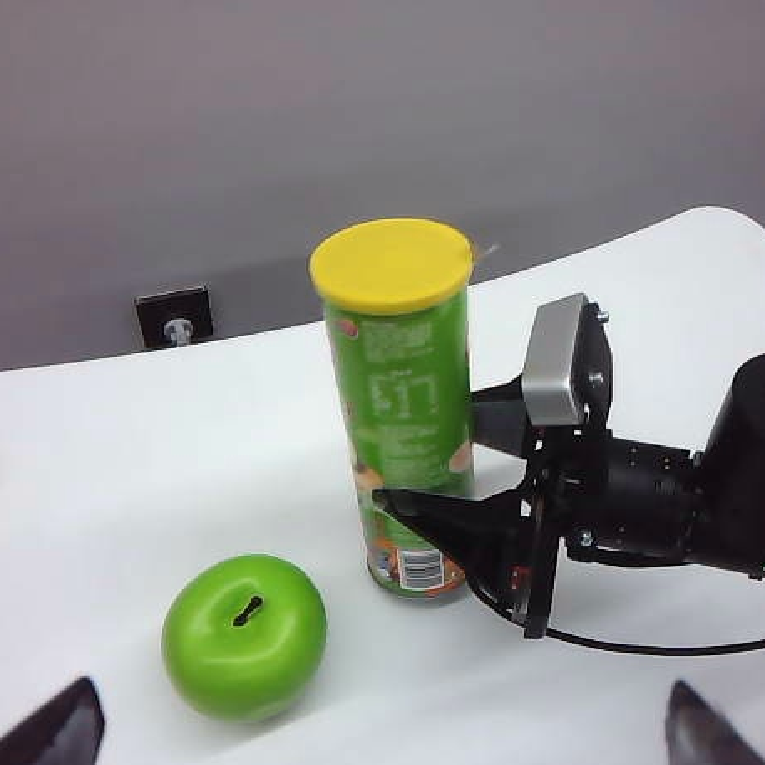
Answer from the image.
how far is the apple in front of gripper along the direction its pointing
a) 0.11 m
b) 0.21 m
b)
distance left right from fingers to the apple?
a) left by 0.09 m
b) right by 0.09 m
a)
What is the Euclidean distance from the gripper fingertips to the can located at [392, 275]?
a) 0.13 m
b) 0.22 m
c) 0.38 m
d) 0.64 m
b)
